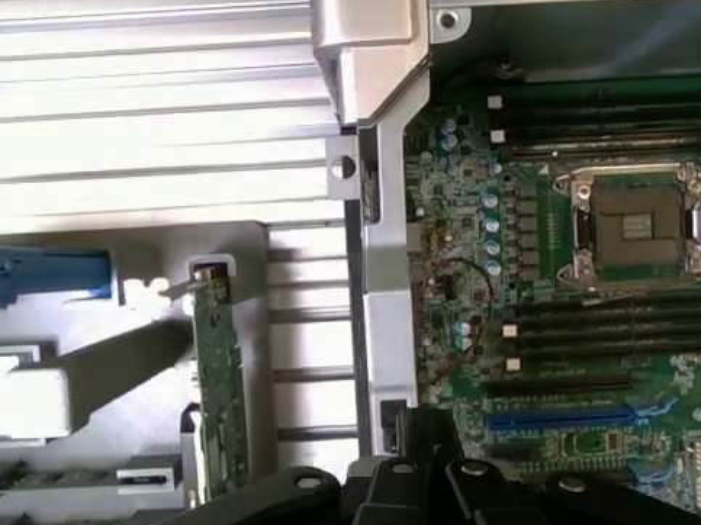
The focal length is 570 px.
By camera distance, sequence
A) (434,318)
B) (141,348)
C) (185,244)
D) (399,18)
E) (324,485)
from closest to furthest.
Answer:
(324,485) → (399,18) → (141,348) → (434,318) → (185,244)

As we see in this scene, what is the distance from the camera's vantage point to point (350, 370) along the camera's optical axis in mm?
378

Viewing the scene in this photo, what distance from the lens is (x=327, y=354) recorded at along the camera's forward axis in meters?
0.379

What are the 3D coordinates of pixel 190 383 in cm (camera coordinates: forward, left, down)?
(37.6, 10.3, 7.9)

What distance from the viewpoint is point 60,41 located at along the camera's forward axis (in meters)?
0.383

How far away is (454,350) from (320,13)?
0.220 metres

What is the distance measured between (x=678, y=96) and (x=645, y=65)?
36 mm

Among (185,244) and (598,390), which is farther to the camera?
(185,244)

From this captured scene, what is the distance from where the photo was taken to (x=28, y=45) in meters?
0.384

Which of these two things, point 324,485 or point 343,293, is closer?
point 324,485

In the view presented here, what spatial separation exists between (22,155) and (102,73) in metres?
0.076

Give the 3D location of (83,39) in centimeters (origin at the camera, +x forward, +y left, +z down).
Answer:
(38.2, 17.5, -14.7)

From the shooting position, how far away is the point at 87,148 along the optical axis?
0.384m

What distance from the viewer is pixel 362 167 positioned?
0.220 meters

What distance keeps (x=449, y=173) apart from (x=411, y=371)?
17.9 centimetres

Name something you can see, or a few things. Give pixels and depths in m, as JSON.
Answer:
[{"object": "open black computer case", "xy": [369, 51], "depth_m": 0.205}, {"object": "grey plastic parts tray", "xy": [124, 367], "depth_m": 0.299}, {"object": "larger green expansion card", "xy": [215, 382], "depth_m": 0.316}, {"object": "green motherboard", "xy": [456, 267], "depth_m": 0.353}, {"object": "square processor socket", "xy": [636, 216], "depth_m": 0.343}, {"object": "slatted aluminium desk", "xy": [135, 51], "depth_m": 0.380}]

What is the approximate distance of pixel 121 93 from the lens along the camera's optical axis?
0.382 m

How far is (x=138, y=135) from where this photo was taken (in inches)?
15.05
